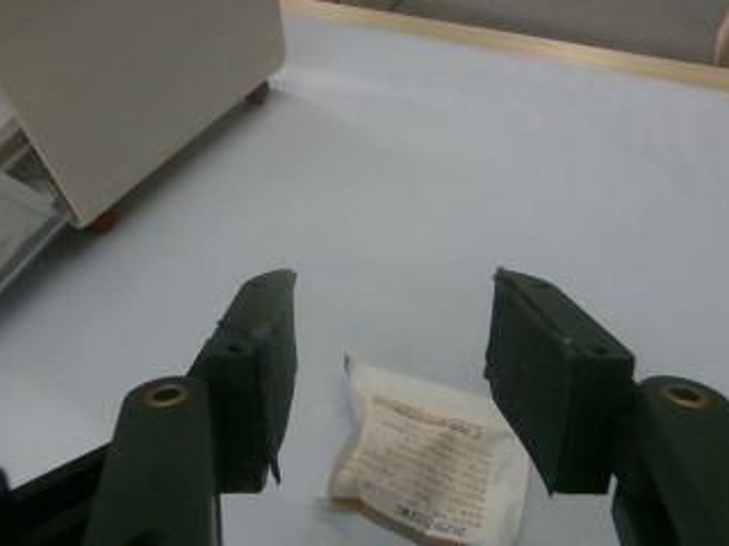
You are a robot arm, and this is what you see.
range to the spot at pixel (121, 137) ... 8 inches
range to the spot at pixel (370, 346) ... 7 inches
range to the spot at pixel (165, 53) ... 8 inches
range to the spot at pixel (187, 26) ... 8 inches
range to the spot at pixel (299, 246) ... 9 inches
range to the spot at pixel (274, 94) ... 12 inches
